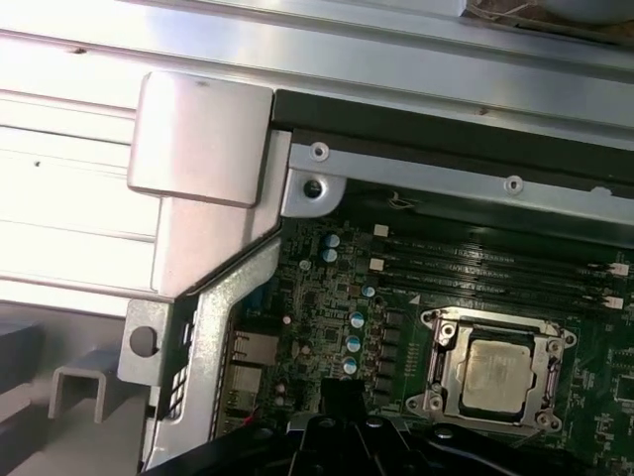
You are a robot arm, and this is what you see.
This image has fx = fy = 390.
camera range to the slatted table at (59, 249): 26 centimeters
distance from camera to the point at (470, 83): 27 centimeters
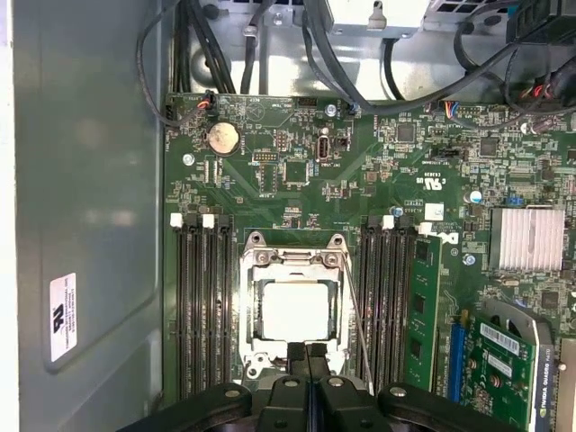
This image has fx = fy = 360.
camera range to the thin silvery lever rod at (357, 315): 24 centimeters
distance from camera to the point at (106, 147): 16 centimeters
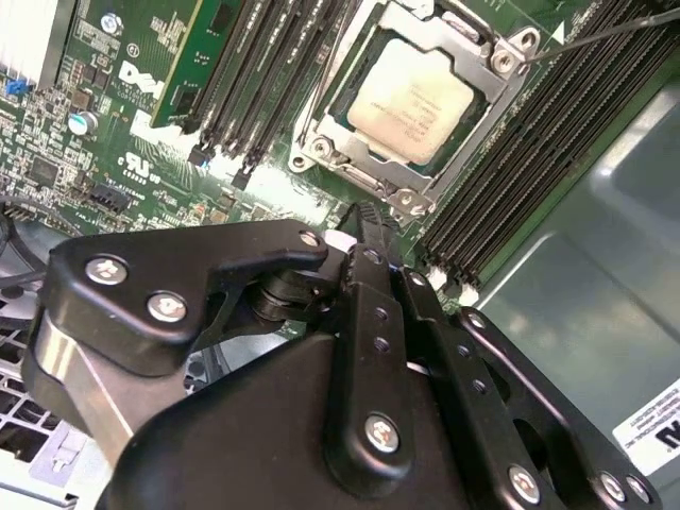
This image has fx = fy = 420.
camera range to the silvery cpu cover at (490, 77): 17 centimeters
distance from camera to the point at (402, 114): 18 centimeters
